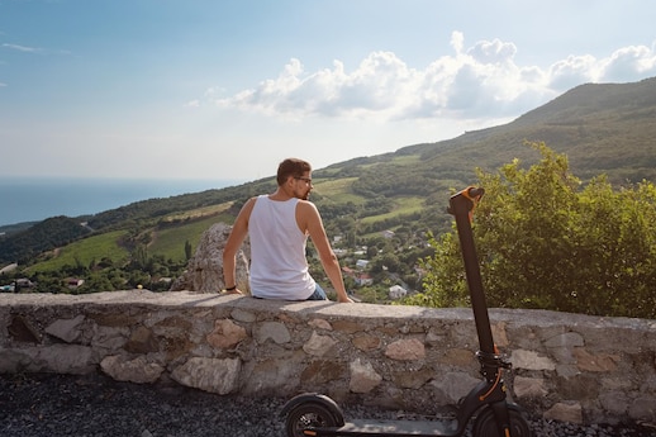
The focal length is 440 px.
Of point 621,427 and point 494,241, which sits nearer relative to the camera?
point 621,427

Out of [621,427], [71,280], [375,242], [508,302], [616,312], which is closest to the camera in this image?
[621,427]

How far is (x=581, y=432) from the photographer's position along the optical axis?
114 inches

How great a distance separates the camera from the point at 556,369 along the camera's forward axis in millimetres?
2980

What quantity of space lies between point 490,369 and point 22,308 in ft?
11.9

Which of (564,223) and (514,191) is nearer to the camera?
(564,223)

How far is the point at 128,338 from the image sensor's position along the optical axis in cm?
361

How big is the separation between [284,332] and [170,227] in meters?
75.8

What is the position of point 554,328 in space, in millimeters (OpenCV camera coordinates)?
(1540, 751, 2943)

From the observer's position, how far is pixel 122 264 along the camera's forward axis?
185ft

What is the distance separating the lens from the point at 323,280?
38607mm

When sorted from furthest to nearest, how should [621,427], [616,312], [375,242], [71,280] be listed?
[375,242] → [71,280] → [616,312] → [621,427]

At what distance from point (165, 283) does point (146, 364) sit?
34.3 metres

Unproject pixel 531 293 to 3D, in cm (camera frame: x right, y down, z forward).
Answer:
(183, 67, 389)

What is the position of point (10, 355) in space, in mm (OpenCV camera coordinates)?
(-2596, 1124, 3728)

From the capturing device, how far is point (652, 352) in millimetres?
2820

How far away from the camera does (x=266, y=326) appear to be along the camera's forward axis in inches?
133

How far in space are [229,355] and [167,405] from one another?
57 centimetres

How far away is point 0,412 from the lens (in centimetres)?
332

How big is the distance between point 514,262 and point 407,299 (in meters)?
3.49

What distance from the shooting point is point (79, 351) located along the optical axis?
3679 millimetres

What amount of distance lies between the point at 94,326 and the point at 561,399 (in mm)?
3586

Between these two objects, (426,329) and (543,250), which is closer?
(426,329)
